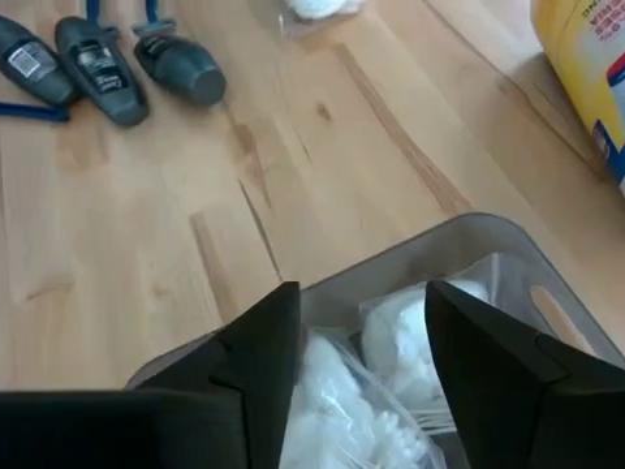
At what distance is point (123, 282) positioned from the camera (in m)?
0.29

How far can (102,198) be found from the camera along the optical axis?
330 mm

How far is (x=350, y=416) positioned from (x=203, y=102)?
0.26m

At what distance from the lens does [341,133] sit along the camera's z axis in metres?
0.33

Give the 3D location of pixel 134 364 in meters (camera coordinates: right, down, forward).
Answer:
(-0.110, 0.081, 0.268)

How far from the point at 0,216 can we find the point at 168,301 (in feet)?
0.54

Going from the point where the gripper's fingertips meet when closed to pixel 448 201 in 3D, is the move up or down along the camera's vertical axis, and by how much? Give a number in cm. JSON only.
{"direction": "up", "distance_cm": 4.1}

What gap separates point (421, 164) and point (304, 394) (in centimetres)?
18.9

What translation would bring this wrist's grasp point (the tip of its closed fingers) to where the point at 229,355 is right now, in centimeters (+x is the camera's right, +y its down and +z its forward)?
(-2.8, 0.1, -4.1)

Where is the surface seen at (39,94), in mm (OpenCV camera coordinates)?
(-234, -121, 371)

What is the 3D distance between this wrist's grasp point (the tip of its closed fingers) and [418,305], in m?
0.11

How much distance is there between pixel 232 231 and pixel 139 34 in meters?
0.24

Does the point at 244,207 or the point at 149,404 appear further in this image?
the point at 244,207

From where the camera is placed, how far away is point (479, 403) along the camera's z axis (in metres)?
0.08

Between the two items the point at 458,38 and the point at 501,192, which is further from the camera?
the point at 458,38

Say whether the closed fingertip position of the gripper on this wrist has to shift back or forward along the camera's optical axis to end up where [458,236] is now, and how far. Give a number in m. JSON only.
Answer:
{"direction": "forward", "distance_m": 0.089}

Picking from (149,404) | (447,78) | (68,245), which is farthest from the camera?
(447,78)

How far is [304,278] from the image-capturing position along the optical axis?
28.0 centimetres

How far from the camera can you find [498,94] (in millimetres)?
330

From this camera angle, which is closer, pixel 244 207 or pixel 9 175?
pixel 244 207

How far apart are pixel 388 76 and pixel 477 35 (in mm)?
90

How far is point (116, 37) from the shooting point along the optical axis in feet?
1.36

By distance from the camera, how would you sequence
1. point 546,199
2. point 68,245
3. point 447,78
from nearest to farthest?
point 546,199 < point 68,245 < point 447,78

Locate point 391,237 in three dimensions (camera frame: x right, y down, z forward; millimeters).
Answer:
(54, 2, 285)

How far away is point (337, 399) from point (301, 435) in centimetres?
2.3

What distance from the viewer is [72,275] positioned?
0.30 m

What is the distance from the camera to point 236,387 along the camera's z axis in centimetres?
5.8
